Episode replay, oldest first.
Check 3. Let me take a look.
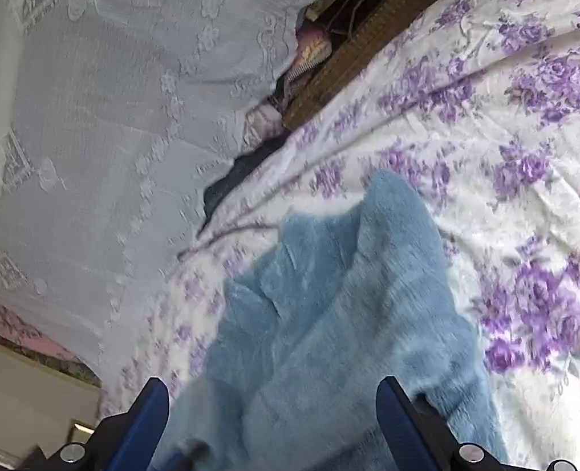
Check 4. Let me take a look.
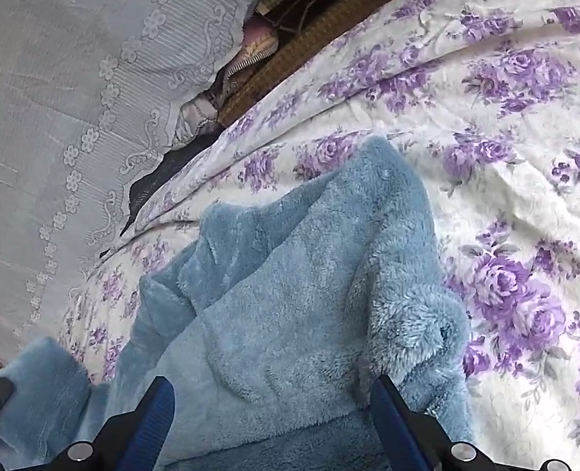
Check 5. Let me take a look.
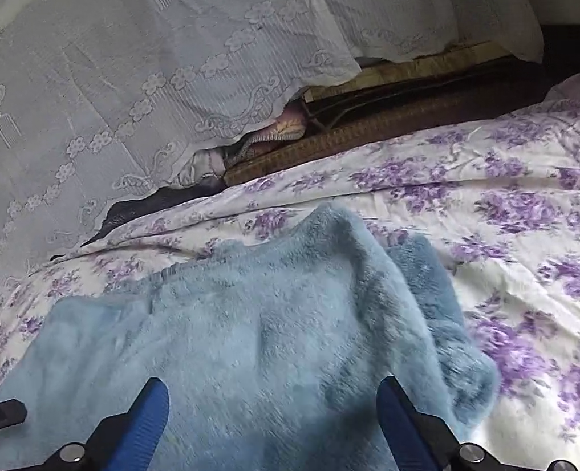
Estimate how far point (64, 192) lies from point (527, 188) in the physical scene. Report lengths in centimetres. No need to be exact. 81 centimetres or so.
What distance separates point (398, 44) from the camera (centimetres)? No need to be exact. Its depth is about 53 centimetres.
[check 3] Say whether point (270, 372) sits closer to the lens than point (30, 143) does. yes
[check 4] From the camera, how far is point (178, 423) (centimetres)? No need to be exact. It's roughly 19 centimetres from the lens.
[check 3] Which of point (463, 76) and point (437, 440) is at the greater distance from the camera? I think point (463, 76).
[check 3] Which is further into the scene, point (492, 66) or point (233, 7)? Looks like point (233, 7).
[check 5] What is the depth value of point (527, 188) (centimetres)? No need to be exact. 26 centimetres from the camera.
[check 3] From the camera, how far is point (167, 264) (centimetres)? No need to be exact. Depth: 93 centimetres.
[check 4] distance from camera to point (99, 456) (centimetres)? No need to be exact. About 6 centimetres.
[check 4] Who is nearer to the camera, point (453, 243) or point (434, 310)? I'd say point (434, 310).
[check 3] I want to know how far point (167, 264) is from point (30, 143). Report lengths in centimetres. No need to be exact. About 51 centimetres, straight-line.
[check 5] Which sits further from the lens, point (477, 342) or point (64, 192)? Point (64, 192), I'd say.
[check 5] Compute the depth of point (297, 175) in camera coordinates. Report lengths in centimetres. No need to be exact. Roughly 42 centimetres.
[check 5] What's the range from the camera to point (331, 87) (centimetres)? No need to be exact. The camera is 59 centimetres from point (331, 87).
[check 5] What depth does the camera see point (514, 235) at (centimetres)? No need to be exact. Looks like 24 centimetres.
